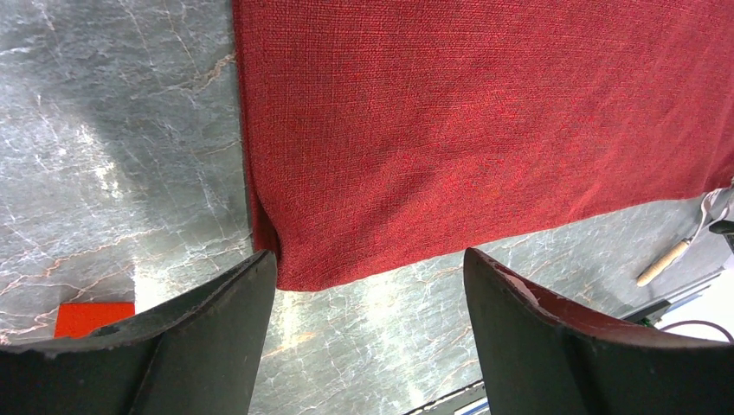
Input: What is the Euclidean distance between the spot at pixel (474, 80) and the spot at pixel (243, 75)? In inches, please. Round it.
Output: 4 inches
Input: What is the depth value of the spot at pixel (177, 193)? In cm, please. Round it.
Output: 14 centimetres
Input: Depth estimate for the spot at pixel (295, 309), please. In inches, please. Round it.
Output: 8 inches
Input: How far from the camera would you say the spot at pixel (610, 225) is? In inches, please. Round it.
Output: 13 inches
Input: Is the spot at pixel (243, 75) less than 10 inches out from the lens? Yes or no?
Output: yes
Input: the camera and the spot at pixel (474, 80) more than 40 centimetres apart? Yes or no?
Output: no
